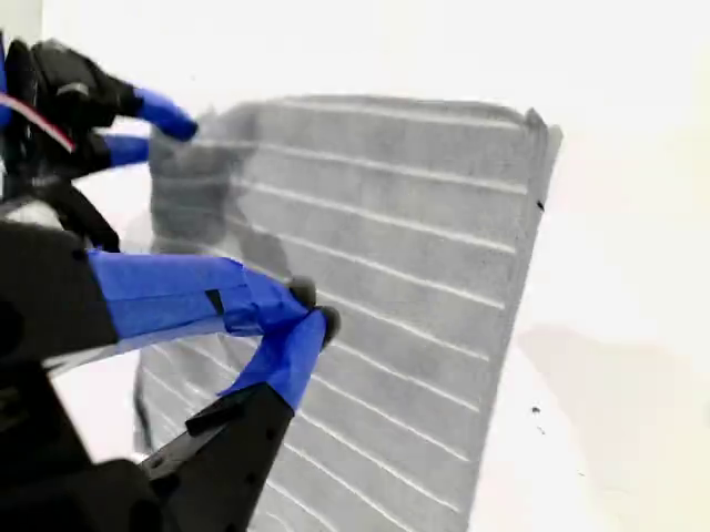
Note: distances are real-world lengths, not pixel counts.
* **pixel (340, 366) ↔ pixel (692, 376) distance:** 166 millimeters
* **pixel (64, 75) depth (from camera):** 260 millimeters
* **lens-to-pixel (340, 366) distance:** 280 millimeters
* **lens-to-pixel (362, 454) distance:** 273 millimeters
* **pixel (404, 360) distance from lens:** 252 millimeters
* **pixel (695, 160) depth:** 168 millimeters
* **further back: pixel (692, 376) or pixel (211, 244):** pixel (211, 244)
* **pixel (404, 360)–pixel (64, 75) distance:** 228 millimeters
